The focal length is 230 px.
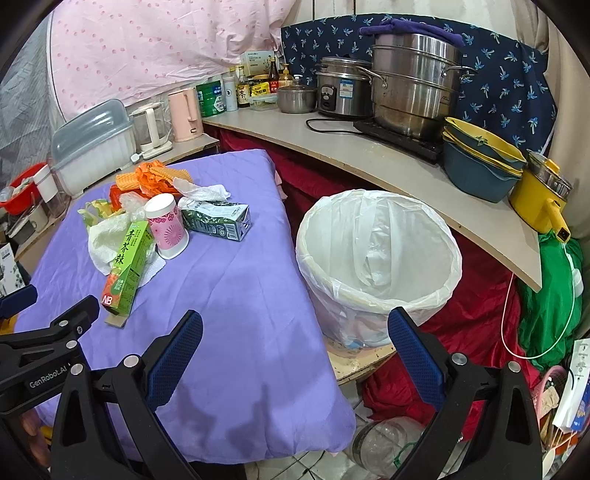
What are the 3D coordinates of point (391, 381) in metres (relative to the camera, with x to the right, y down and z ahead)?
(0.327, 0.461, 0.644)

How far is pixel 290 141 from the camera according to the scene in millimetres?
583

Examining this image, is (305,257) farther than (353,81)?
No

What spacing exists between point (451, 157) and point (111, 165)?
1.13 m

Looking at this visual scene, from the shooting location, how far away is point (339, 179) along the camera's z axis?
1.998ft

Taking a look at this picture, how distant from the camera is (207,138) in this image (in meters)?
0.84

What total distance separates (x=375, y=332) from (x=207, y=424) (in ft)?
0.81

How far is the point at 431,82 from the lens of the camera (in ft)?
1.27

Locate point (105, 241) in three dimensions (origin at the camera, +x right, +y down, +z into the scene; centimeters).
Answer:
(-31.6, -1.1, 28.0)

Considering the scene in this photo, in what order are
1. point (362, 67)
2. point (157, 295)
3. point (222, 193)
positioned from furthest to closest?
point (362, 67)
point (222, 193)
point (157, 295)

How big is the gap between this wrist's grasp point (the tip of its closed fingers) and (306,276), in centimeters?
16.1

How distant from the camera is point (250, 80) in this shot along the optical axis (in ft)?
3.21

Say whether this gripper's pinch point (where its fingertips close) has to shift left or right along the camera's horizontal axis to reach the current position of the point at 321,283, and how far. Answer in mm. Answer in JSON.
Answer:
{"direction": "right", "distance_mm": 28}

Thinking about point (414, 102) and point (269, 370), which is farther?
point (414, 102)

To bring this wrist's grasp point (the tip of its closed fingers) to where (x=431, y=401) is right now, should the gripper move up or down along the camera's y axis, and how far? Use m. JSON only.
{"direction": "down", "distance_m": 0.018}

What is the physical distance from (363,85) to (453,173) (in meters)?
0.50

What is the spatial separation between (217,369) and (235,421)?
0.06 metres

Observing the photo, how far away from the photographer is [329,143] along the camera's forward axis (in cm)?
57.2

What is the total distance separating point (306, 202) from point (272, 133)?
24.7 cm

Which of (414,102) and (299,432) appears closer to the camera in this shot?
(299,432)

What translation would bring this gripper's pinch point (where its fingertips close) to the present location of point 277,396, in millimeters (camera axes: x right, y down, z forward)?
(-21, 116, 71)

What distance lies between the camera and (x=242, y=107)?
102.8 centimetres

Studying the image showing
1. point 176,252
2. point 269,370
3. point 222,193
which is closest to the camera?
point 269,370

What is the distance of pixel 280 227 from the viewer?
0.38 metres

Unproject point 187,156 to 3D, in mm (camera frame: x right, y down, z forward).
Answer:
(-420, -356, 763)

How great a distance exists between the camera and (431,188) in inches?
16.19

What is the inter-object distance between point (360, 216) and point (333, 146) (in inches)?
9.71
